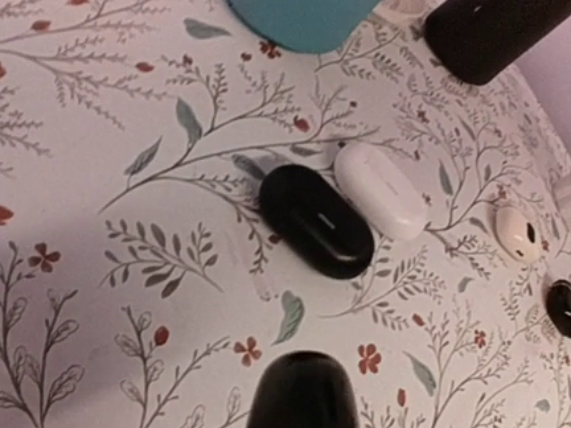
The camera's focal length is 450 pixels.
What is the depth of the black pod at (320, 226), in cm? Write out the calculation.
Real size ~ 6.5 cm
Edges: (268, 175), (364, 270)
Size in pixels = sqrt((364 - 268)**2 + (270 - 175)**2) = 135 px
Depth = focal length * real size / size in pixels = 450 * 6.5 / 135 = 21.7 cm
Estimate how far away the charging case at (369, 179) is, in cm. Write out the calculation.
Real size ~ 6.6 cm
Edges: (342, 148), (418, 235)
Size in pixels = sqrt((418 - 342)**2 + (235 - 148)**2) = 116 px
Depth = focal length * real size / size in pixels = 450 * 6.6 / 116 = 25.6 cm
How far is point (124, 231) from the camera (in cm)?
17.7
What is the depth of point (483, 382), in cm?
27.3
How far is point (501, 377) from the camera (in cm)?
28.6
